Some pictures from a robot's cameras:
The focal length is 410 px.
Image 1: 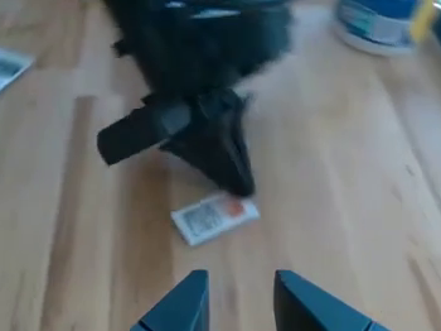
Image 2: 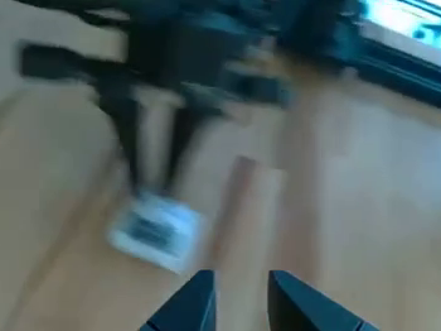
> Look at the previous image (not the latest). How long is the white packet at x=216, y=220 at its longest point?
6.4 cm.
